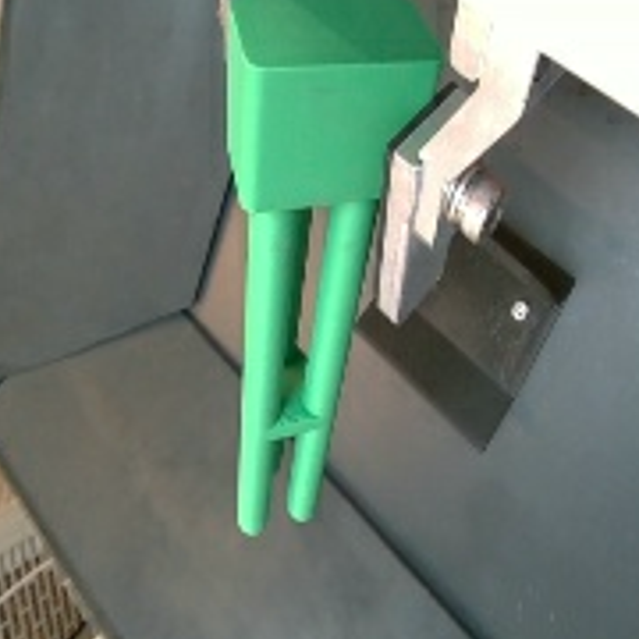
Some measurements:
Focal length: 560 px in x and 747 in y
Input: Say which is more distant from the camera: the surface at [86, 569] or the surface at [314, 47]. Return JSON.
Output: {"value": "surface at [86, 569]"}
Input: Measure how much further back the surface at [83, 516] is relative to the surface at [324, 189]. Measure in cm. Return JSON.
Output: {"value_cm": 39.3}
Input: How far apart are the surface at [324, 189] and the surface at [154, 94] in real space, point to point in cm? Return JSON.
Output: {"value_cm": 40.9}
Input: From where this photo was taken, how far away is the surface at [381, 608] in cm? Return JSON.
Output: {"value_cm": 46.2}
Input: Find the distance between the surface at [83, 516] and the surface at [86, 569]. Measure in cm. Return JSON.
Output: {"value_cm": 3.8}
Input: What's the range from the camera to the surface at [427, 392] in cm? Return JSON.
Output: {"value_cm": 41.2}
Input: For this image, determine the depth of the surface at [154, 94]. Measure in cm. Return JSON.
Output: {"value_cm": 48.1}
